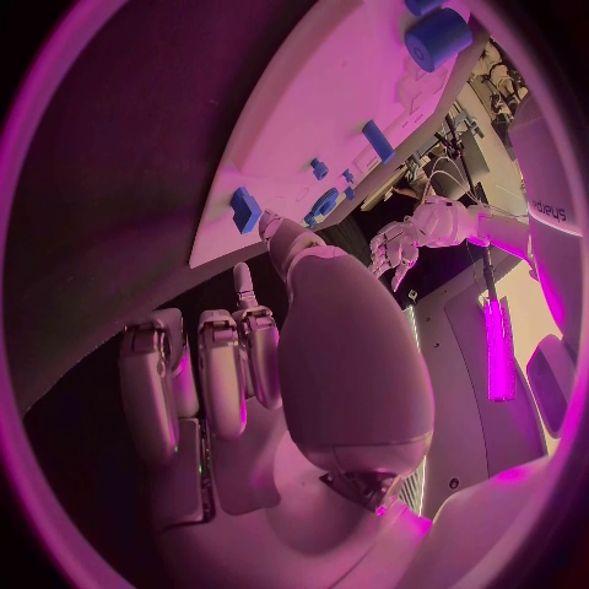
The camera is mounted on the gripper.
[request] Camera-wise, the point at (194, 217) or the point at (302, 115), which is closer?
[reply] the point at (302, 115)
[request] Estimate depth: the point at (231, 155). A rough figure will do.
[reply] approximately 9 centimeters
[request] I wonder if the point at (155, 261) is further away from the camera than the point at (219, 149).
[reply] yes
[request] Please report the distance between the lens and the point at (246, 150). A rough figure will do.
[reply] approximately 8 centimeters
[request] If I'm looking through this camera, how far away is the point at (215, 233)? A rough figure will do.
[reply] approximately 15 centimeters
